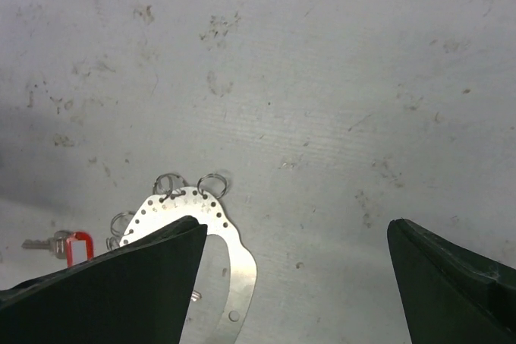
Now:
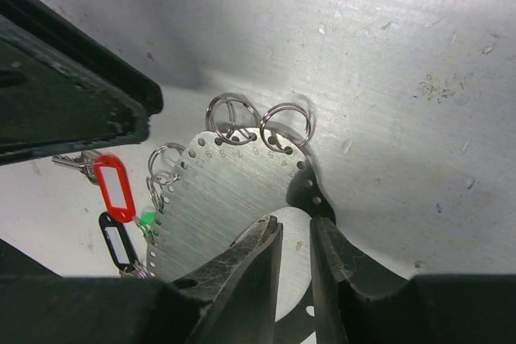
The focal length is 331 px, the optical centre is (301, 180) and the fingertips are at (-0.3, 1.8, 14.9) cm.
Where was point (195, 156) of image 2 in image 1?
[145, 213]
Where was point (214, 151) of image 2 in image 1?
[158, 207]
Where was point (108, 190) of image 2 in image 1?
[73, 258]
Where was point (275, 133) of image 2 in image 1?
[198, 189]
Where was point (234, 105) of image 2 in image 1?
[172, 178]
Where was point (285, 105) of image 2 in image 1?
[210, 175]
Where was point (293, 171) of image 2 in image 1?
[209, 209]
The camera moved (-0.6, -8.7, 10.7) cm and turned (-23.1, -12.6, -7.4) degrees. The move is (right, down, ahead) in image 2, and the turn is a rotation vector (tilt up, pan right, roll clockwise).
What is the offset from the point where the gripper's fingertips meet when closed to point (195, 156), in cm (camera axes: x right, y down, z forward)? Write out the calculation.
In image 1: (145, 213)
Lens distortion: small
Without the rotation = (145, 213) rotated by (23.1, 12.6, 7.4) degrees = (228, 63)
Disparity in y = 63 - 156 = -93 px
Pixels from centre = 63 - 180 = -117 px
Depth = (focal length × move down - pixels from centre × move ahead) / disparity = (331 × (-8.7) - (-117) × 10.7) / (-93) = (-2879.7 - (-1251.9)) / (-93) = -1627.8 / (-93) = 17.5 cm
Right of the camera = (x - centre x) × depth / focal length = (195 - 301) × 17.5 / 331 = -5.6 cm
Down from the camera = (y - centre y) × depth / focal length = (156 - 180) × 17.5 / 331 = -1.3 cm
From the fingertips = (right, down, depth) - fingertips = (-5.6, -1.3, 17.5) - (-0.3, 1.8, 14.9) = (-5.3, -3.1, 2.6) cm
Would closing now pinch that exact spot? no
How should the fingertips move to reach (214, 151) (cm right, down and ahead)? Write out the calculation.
In image 1: (158, 207)
Lens distortion: small
Without the rotation = (158, 207) rotated by (23.1, 12.6, 7.4) degrees = (239, 58)
Disparity in y = 58 - 151 = -93 px
Pixels from centre = 58 - 180 = -122 px
Depth = (focal length × move down - pixels from centre × move ahead) / disparity = (331 × (-8.7) - (-122) × 10.7) / (-93) = (-2879.7 - (-1305.4)) / (-93) = -1574.3 / (-93) = 16.9 cm
Right of the camera = (x - centre x) × depth / focal length = (214 - 301) × 16.9 / 331 = -4.4 cm
Down from the camera = (y - centre y) × depth / focal length = (151 - 180) × 16.9 / 331 = -1.5 cm
From the fingertips = (right, down, depth) - fingertips = (-4.4, -1.5, 16.9) - (-0.3, 1.8, 14.9) = (-4.1, -3.3, 2.0) cm
Would closing now pinch that exact spot? no
